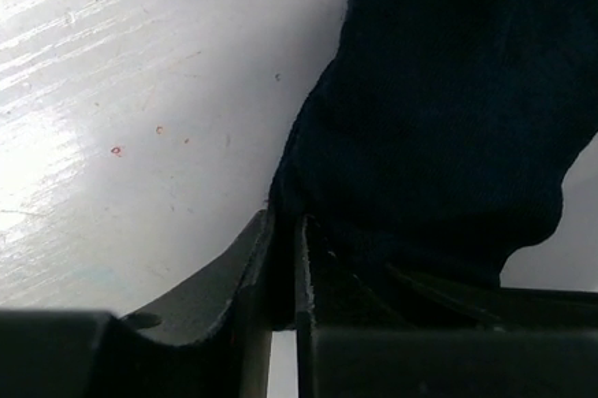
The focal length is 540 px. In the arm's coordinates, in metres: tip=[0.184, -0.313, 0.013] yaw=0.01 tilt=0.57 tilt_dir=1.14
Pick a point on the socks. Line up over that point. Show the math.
Socks: pixel (489, 62)
Where the gripper would land: (282, 213)
Offset right in the image ≈ 0.053 m
Offset up in the image ≈ 0.044 m
Image right, in the arm's axes = (cos(yaw), sin(yaw)) = (cos(0.01), sin(0.01)) = (1.000, 0.010)
Image up, in the arm's axes = (-sin(yaw), cos(yaw)) = (-0.010, 1.000)
Move = offset right × image right + offset up × image up = 0.053 × (1.000, 0.010) + 0.044 × (-0.010, 1.000) = (0.053, 0.045) m
New position = tip + move = (0.184, -0.313) + (0.053, 0.045) = (0.237, -0.268) m
Length of the move = √(0.053² + 0.045²) = 0.070 m
Already lined up (within 0.02 m)? 0.070 ≥ 0.02, so no
